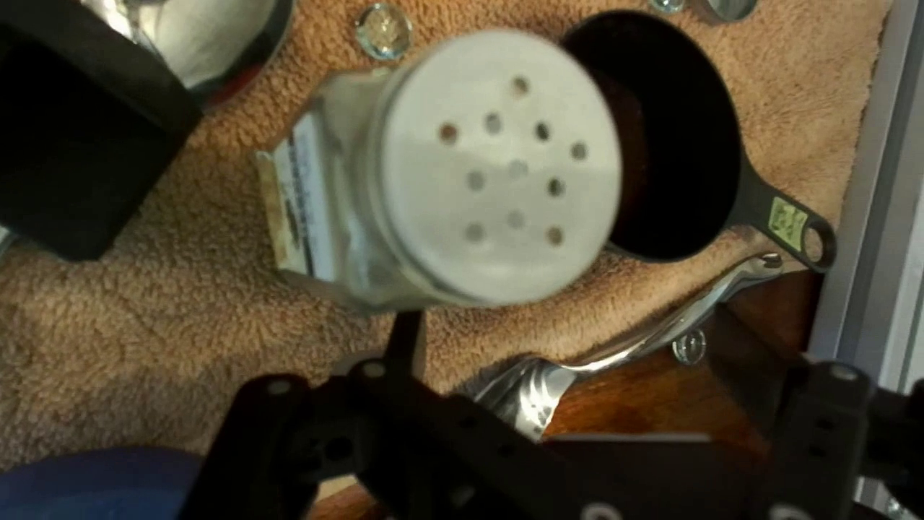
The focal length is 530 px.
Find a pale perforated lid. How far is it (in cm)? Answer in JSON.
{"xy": [501, 170], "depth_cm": 7.6}
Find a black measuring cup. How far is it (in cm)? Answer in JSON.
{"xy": [678, 144], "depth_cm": 21.4}
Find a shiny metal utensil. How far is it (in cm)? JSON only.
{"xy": [614, 351], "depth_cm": 22.4}
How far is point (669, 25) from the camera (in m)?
0.180
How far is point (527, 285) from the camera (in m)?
0.078
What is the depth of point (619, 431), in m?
0.239
